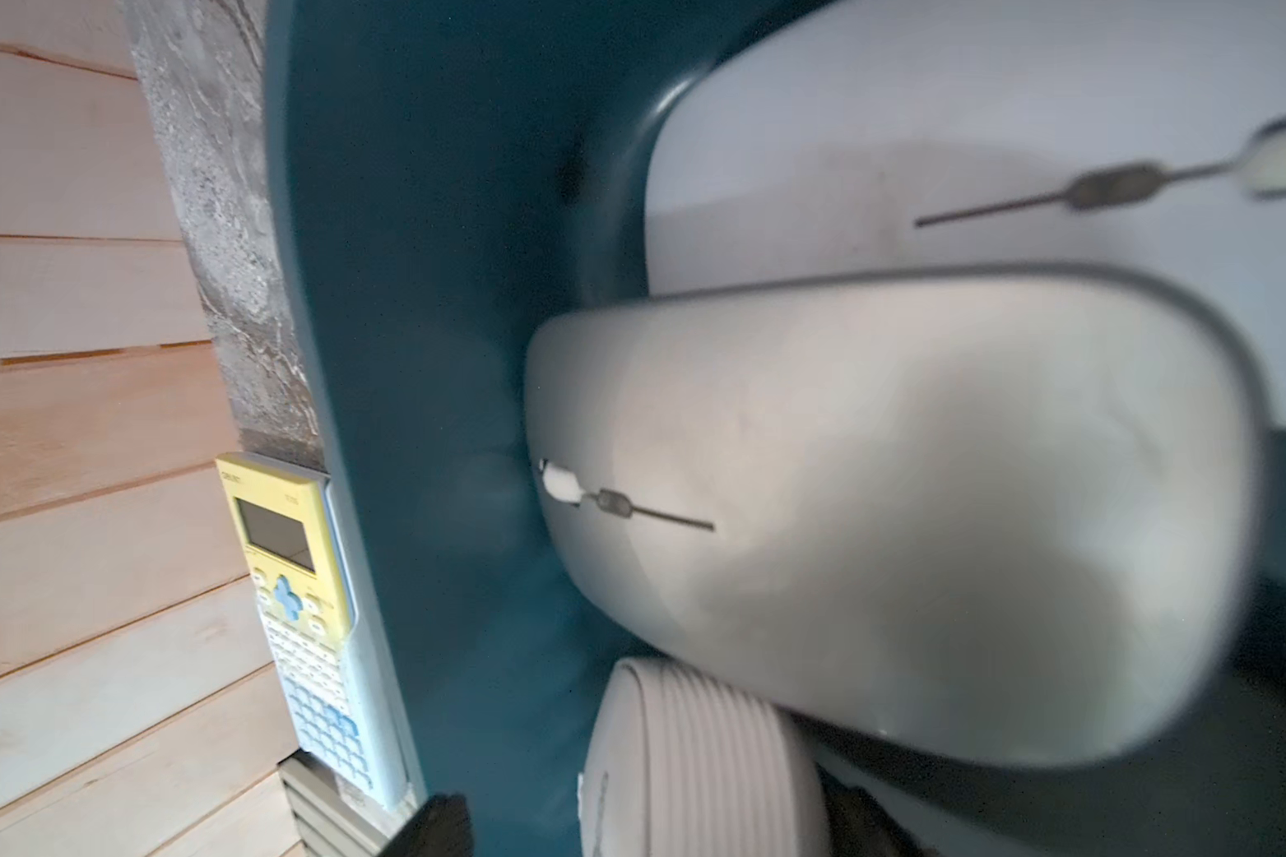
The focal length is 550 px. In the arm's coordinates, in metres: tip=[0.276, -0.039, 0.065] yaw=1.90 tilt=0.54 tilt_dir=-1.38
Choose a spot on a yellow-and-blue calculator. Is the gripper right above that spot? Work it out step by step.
Yellow-and-blue calculator: pixel (299, 608)
Spot straight below the gripper: (646, 810)
Offset right in the image ≈ -0.207 m
Offset up in the image ≈ -0.055 m, after correcting for the viewing angle (in raw pixels, the point is above the landing spot)
Image right, in the arm's axes = (cos(yaw), sin(yaw)) = (cos(1.90), sin(1.90)) = (-0.323, 0.946)
Image up, in the arm's axes = (-sin(yaw), cos(yaw)) = (-0.946, -0.323)
Move = offset right * image right + offset up * image up = -0.207 * (-0.323, 0.946) + (-0.055) * (-0.946, -0.323) = (0.119, -0.178) m
Target = tip + move = (0.276, -0.039) + (0.119, -0.178) = (0.395, -0.217) m
Distance to move = sqrt(0.119^2 + (-0.178)^2) = 0.214 m
Lined up (within 0.02 m)? 0.214 >= 0.02, so no
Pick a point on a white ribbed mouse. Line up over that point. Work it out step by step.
White ribbed mouse: pixel (699, 813)
Spot straight below the gripper: (646, 810)
Offset right in the image ≈ 0.011 m
Offset up in the image ≈ 0.009 m
Image right, in the arm's axes = (cos(yaw), sin(yaw)) = (cos(1.90), sin(1.90)) = (-0.323, 0.946)
Image up, in the arm's axes = (-sin(yaw), cos(yaw)) = (-0.946, -0.323)
Move = offset right * image right + offset up * image up = 0.011 * (-0.323, 0.946) + 0.009 * (-0.946, -0.323) = (-0.012, 0.007) m
Target = tip + move = (0.276, -0.039) + (-0.012, 0.007) = (0.264, -0.032) m
Distance to move = sqrt((-0.012)^2 + 0.007^2) = 0.014 m
Lined up to begin with (within 0.02 m)? 0.014 < 0.02, so yes
